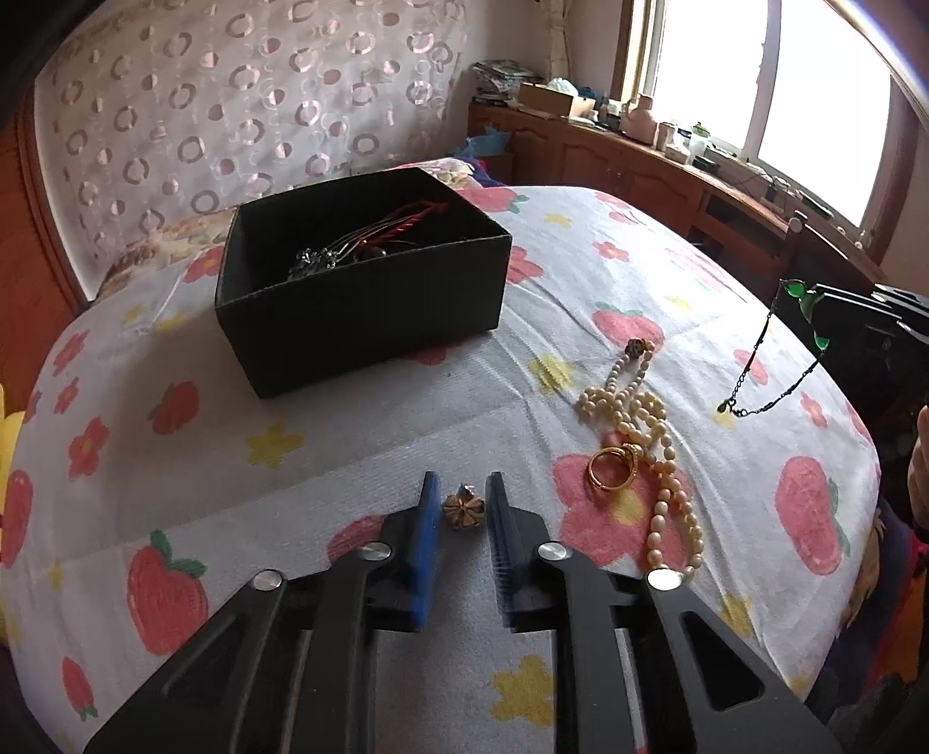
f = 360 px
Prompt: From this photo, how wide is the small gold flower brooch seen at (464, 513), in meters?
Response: 0.014 m.

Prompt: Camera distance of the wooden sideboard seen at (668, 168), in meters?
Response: 0.949 m.

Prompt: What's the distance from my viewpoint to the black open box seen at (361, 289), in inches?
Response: 5.2 in.

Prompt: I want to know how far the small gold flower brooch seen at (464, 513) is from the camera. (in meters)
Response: 0.120 m.

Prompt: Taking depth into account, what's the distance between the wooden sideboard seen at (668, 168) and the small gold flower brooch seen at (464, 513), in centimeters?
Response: 141.0 cm.

